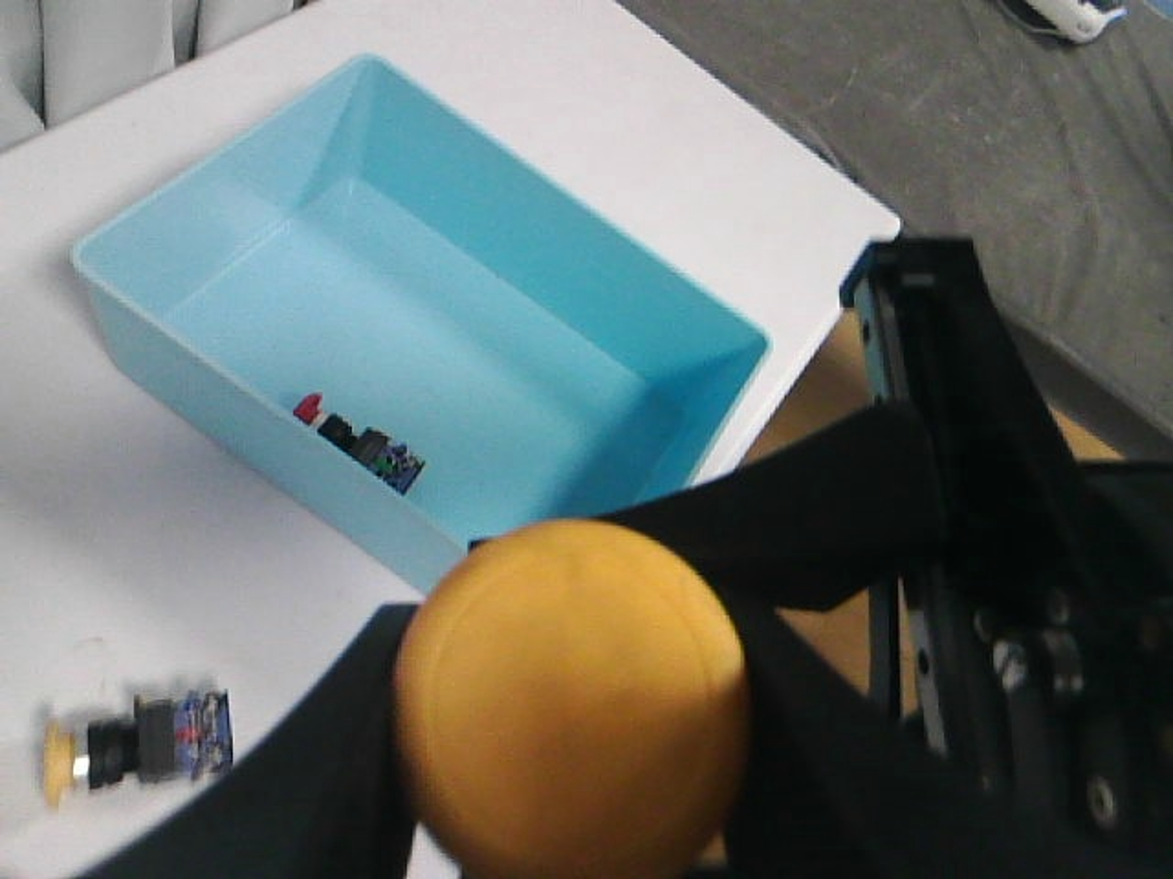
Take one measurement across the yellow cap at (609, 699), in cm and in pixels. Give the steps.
Real size: about 3.6 cm
Edge pixels: (396, 699), (746, 699)
Size in the image = 746 - 396 = 350 px
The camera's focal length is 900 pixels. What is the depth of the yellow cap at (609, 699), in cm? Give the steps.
Distance = focal length * real size / size in the image = 900 * 3.6 / 350 = 9.3 cm
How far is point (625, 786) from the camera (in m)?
0.088
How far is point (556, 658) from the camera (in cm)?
9.1
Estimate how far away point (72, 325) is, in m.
0.524
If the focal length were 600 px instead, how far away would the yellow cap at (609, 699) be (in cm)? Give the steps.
Distance = focal length * real size / size in the image = 600 * 3.6 / 350 = 6.2 cm
